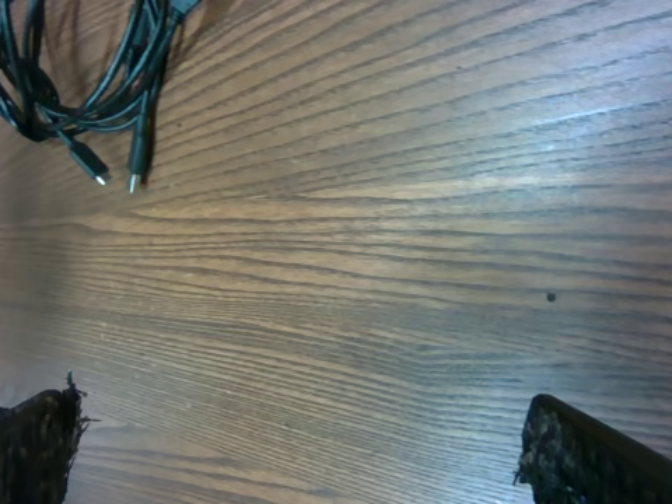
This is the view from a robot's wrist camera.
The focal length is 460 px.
<question>What's the depth to pixel (x=569, y=279), in millimetres? Roughly is fine.</question>
<answer>174 mm</answer>
<question>What depth does the camera see pixel (x=654, y=24) at, in millimetres? Roughly is fine.</question>
<answer>150 mm</answer>
<question>Give the depth of pixel (x=605, y=219) relative to the camera. Answer in millimetres. Roughly is fine.</question>
<answer>165 mm</answer>
<question>Pixel (x=569, y=279) to pixel (x=480, y=179), how far, in millimetres? Roughly is fine.</question>
<answer>49 mm</answer>
<question>Estimate the distance that separates pixel (x=654, y=24) and pixel (x=605, y=219). Answer in millimetres. Roughly is fine.</question>
<answer>63 mm</answer>
